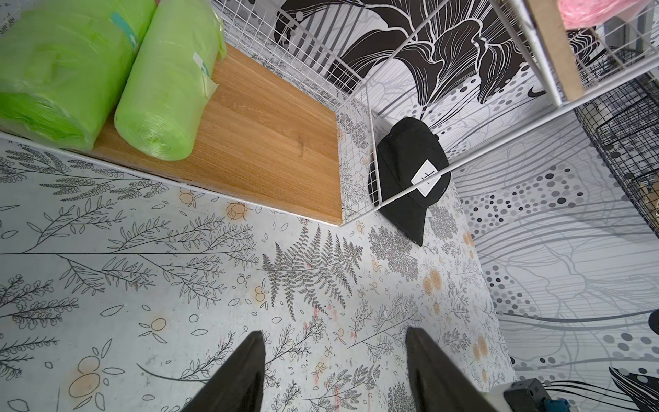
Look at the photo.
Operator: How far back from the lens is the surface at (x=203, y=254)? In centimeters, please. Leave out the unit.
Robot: 20.6
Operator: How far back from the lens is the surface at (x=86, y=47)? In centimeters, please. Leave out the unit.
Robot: 15.1
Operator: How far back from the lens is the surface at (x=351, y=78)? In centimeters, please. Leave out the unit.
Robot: 46.7
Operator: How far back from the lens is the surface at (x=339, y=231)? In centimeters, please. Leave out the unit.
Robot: 32.8
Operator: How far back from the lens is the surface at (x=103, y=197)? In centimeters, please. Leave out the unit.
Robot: 17.5
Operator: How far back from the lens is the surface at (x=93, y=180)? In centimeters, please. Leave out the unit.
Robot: 17.4
